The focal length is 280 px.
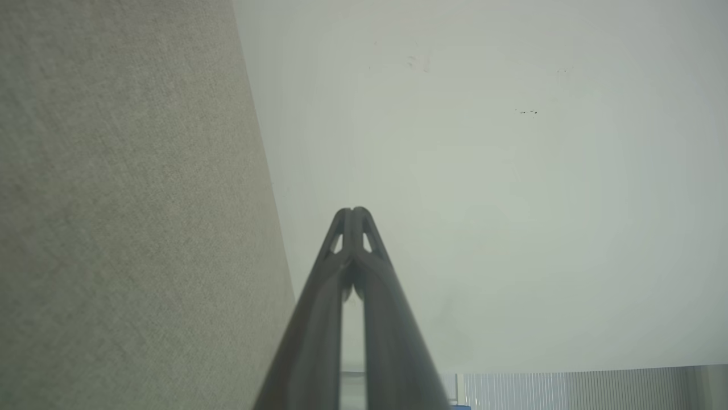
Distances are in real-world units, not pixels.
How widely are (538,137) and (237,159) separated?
60.2cm

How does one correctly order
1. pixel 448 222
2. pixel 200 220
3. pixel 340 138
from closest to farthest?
pixel 200 220 → pixel 340 138 → pixel 448 222

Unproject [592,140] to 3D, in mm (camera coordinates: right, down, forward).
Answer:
(509, -121, 596)

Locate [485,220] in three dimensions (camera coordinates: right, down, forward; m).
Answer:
(0.320, 0.063, 0.722)

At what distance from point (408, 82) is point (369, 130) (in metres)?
0.120

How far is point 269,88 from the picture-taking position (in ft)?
1.754

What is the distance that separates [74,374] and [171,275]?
7.4 centimetres

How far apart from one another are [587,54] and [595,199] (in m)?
0.368

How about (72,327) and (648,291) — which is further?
(648,291)

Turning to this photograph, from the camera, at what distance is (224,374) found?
264 millimetres

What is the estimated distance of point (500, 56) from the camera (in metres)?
0.507

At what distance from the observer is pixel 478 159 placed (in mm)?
626

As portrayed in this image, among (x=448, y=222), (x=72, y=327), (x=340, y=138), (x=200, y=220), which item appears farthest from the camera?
(x=448, y=222)

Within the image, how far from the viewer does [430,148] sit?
0.610 metres

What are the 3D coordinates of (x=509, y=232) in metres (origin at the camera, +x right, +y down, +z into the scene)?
(0.398, 0.100, 0.745)

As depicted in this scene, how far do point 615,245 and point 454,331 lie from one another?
578mm

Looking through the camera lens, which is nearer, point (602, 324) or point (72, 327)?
point (72, 327)

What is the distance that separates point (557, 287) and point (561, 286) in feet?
0.042

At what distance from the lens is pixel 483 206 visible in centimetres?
69.6

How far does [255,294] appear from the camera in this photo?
33.5cm

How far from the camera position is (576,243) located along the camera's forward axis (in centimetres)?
76.3

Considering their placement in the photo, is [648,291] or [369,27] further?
[648,291]

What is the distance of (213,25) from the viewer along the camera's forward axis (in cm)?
24.5
